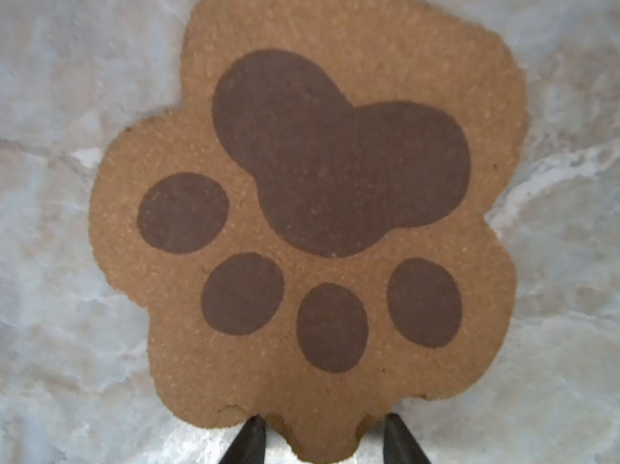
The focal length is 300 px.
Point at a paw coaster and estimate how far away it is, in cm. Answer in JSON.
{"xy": [311, 213], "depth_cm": 8.3}
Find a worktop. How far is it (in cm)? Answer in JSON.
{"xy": [18, 297], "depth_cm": 9.1}
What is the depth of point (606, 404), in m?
0.093
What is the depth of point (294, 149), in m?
0.081
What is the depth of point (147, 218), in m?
0.086
